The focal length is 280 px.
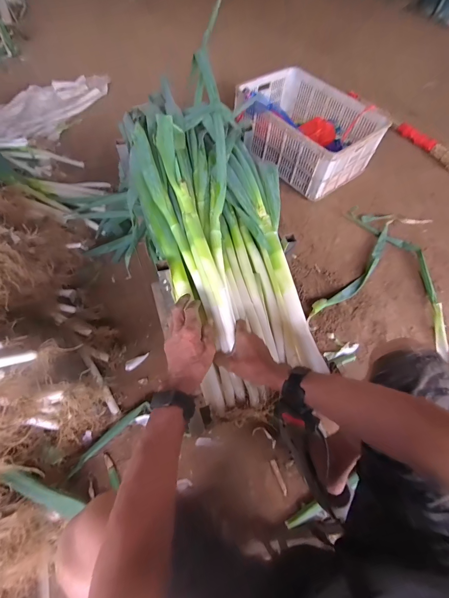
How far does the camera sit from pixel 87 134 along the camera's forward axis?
4.668 ft

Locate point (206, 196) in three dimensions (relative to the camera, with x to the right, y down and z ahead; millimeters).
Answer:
(-40, -223, 613)

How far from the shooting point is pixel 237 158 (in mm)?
682

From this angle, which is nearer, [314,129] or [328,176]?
[328,176]

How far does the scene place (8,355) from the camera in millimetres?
564

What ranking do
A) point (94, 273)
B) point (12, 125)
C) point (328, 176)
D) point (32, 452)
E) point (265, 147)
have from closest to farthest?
point (32, 452) → point (94, 273) → point (328, 176) → point (265, 147) → point (12, 125)

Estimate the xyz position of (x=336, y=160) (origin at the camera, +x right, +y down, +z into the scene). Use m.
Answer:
(0.426, -0.529, 1.069)

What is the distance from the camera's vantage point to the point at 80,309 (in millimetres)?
904

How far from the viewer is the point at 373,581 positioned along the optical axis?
33.7cm

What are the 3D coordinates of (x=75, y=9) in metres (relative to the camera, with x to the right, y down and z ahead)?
(-1.007, -1.966, 1.902)

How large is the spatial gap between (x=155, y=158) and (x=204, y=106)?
17.2 centimetres

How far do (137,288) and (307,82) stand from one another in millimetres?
1260

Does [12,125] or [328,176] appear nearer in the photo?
[328,176]

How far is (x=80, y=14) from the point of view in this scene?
1.912m

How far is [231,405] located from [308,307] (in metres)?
0.609

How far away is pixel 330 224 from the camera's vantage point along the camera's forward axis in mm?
1200

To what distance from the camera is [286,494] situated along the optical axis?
2.409 ft

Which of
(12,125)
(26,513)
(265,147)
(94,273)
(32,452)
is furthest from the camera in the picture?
(12,125)

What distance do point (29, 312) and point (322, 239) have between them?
1.072m

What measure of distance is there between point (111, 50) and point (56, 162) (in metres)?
1.183

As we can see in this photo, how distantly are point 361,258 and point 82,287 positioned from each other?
1.037 metres

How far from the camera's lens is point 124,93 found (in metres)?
1.470

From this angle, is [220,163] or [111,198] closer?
[220,163]
